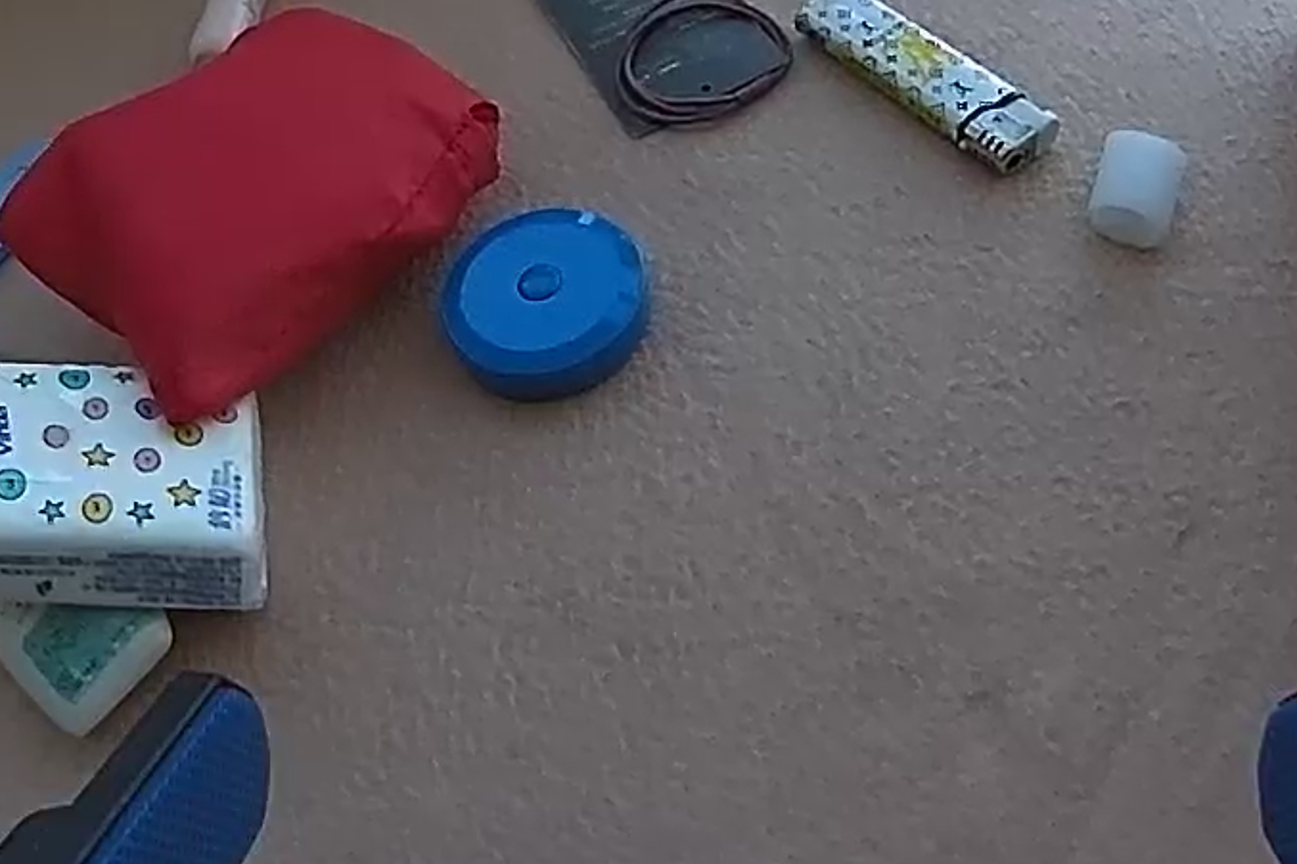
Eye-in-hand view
Input: Tearing strips off a print of this image starting at its bottom, which of the patterned lighter or the blue disc is torn away first?
A: the patterned lighter B: the blue disc
Output: B
Input: In a frame centered on the patterned lighter with image x pointing right, is the x coordinate of the blue disc negative or positive?
A: negative B: positive
Output: A
Input: From the camera's view, which side of the blue disc faces away from the patterned lighter, right or left, so a sideways reach there won't hit the patterned lighter?
A: left B: right
Output: A
Input: If you read the image row by row starting at the top edge, which of the blue disc or the patterned lighter comes up first?
A: the blue disc B: the patterned lighter
Output: B
